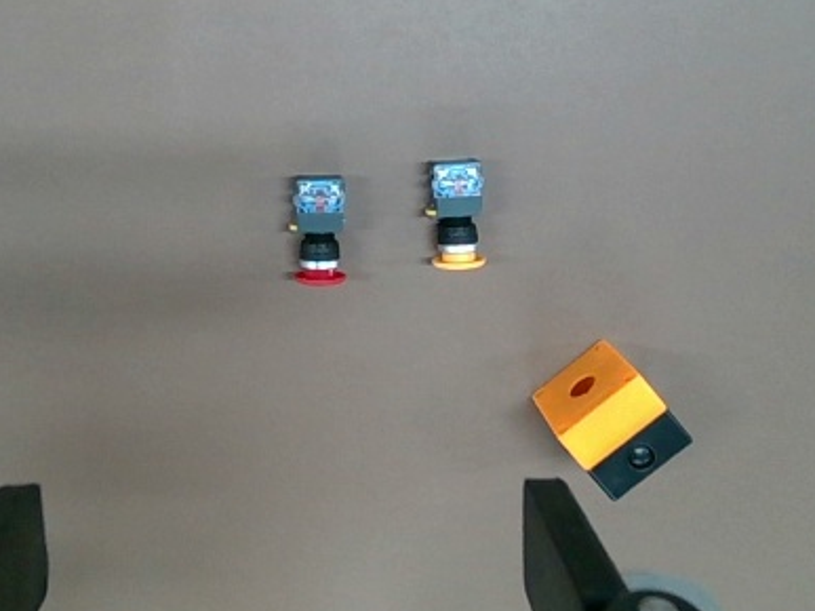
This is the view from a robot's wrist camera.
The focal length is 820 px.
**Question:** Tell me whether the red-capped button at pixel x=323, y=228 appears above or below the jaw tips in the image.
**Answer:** above

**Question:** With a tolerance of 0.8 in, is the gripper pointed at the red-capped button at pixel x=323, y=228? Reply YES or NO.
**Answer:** YES

